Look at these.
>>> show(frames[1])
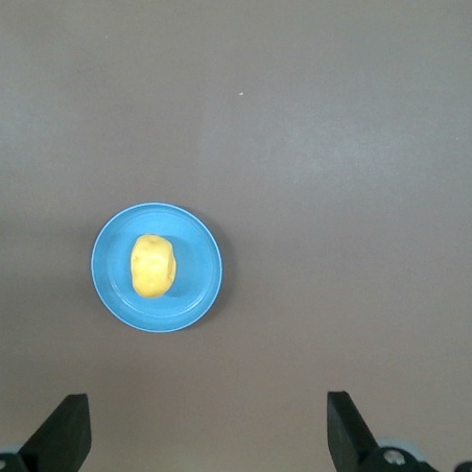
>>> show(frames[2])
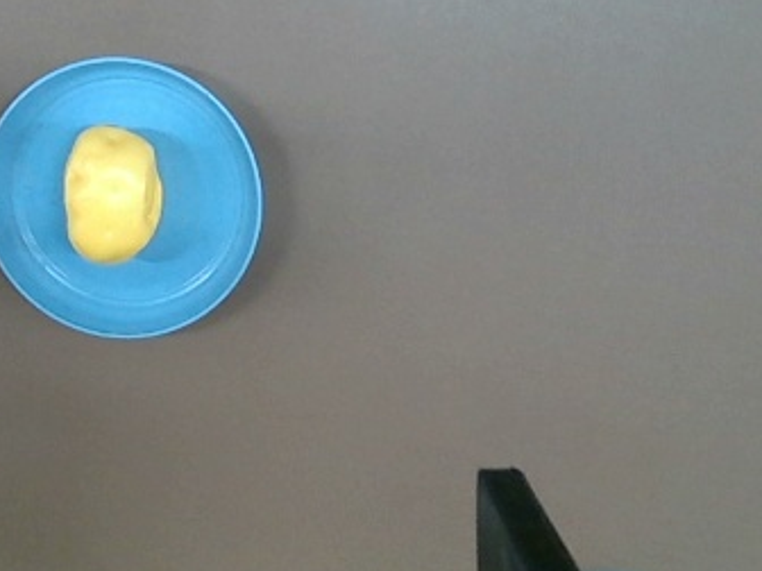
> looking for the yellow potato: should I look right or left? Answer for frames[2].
left
